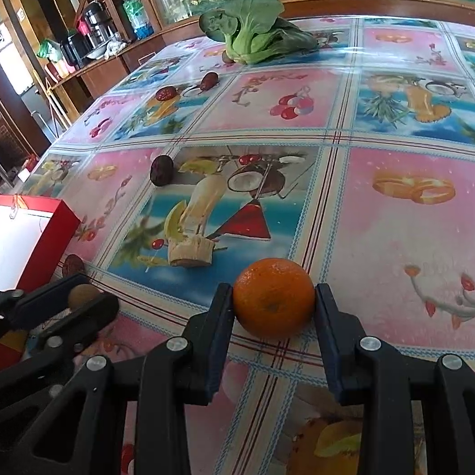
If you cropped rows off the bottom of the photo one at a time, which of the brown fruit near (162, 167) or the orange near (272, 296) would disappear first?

the orange

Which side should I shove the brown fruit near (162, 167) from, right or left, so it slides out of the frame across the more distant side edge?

left

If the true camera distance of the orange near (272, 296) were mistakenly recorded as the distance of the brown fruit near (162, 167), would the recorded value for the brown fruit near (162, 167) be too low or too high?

too low

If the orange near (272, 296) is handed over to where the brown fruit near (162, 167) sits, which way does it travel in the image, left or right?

left

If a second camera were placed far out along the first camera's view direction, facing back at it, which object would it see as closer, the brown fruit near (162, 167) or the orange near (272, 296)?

the brown fruit

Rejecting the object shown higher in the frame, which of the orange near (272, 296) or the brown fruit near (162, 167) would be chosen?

the orange

